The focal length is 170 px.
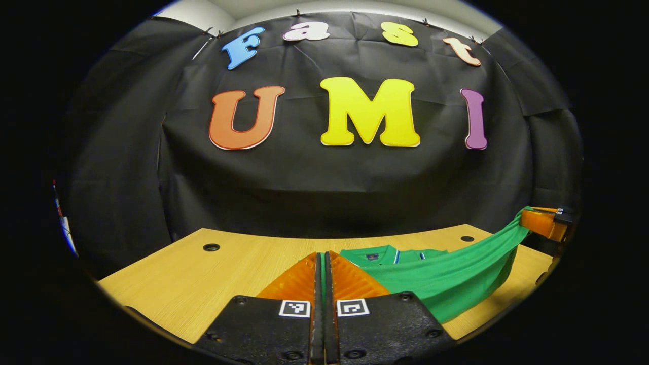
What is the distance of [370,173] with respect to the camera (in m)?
0.511

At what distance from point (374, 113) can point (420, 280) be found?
0.572 meters

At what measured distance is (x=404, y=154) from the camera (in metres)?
0.509

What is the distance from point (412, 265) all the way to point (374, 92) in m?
0.637

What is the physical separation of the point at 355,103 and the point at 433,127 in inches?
12.96

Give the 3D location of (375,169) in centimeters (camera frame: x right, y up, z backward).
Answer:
(17.2, 6.0, -51.0)

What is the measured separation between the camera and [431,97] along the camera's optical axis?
48.1 centimetres

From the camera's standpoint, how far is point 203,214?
52.9cm

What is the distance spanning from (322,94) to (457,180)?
660mm

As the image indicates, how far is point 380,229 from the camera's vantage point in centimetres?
52.9

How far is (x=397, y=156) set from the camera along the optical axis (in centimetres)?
50.9

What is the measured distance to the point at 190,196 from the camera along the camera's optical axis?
521 mm

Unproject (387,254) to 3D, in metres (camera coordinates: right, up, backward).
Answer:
(0.173, -0.212, -0.376)

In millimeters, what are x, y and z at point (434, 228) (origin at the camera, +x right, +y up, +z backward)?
(459, -205, -534)

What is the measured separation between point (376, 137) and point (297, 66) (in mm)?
468

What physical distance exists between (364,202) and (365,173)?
4.15 inches

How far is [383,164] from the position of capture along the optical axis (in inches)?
20.06

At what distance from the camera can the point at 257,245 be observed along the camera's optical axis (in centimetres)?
43.6
